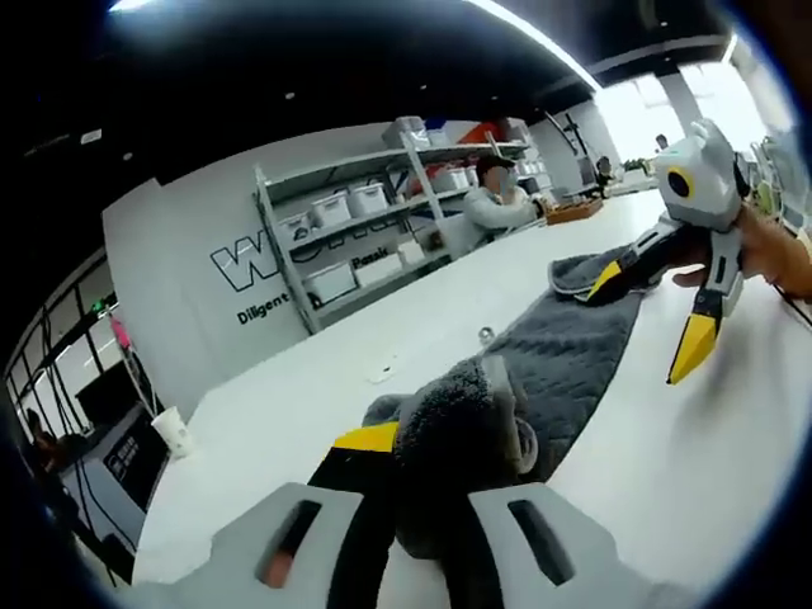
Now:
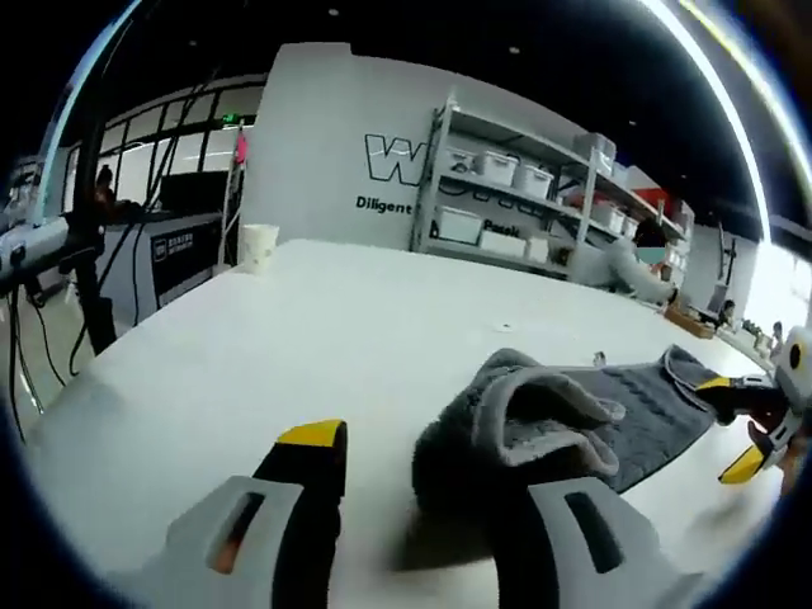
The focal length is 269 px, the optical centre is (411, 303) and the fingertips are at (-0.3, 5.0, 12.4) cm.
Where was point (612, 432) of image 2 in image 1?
[519, 413]
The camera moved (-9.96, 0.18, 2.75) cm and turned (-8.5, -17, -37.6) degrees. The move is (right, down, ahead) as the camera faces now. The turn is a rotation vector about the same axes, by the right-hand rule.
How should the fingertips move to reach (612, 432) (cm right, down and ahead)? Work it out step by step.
Match in image 1: (519, 413)
Lens distortion: too large to triangulate
Estimated depth ≈ 16.6 cm
Right of the camera ≈ 17.6 cm
Down from the camera ≈ 11.2 cm
Offset = (right, down, depth) − fingertips = (17.6, 11.2, 16.6) − (-0.3, 5.0, 12.4) = (17.9, 6.2, 4.2) cm
Is that point where the fingertips would close? no
